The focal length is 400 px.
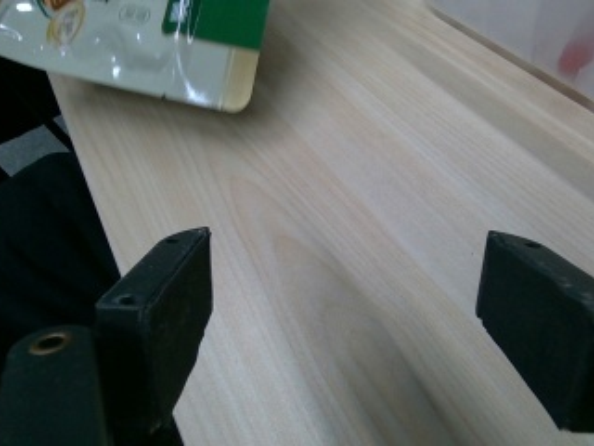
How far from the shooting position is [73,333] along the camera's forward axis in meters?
0.064

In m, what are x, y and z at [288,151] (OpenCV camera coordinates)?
(-0.004, -0.034, 0.193)

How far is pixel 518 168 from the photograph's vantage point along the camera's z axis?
0.506 ft

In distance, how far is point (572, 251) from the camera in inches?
5.29

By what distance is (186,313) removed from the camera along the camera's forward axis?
0.079m

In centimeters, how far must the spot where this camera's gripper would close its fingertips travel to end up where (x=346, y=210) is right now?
5.8

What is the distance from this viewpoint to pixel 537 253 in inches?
3.21

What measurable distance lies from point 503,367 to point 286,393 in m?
0.072

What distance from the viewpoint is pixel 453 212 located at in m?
0.154

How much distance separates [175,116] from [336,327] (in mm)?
154

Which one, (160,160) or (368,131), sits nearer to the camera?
(368,131)

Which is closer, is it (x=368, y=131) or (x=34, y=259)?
(x=368, y=131)

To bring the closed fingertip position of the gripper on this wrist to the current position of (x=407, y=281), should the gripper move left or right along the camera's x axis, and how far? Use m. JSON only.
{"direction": "right", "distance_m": 0.029}

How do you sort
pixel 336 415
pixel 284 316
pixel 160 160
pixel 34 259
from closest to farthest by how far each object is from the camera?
pixel 336 415
pixel 284 316
pixel 160 160
pixel 34 259

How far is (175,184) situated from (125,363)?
0.492 ft

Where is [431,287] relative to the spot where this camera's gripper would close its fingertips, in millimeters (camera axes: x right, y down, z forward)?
(37, 16, 31)

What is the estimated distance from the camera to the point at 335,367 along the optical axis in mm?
140

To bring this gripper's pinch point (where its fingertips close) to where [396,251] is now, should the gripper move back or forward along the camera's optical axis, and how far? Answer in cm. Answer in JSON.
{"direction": "forward", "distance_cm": 4.1}

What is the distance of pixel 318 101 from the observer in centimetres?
20.3

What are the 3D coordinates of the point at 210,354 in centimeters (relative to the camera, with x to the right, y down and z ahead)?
(-3.3, 5.0, 15.6)

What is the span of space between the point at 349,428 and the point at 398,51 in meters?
0.174

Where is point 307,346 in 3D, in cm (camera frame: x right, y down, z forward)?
(0.4, 4.5, 14.6)

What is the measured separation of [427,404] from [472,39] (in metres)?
0.166

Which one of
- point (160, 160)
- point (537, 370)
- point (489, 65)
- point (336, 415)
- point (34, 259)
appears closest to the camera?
point (537, 370)

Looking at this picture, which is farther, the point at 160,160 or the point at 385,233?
the point at 160,160

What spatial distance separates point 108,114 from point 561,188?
24.4 centimetres

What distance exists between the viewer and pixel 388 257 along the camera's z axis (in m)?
0.153
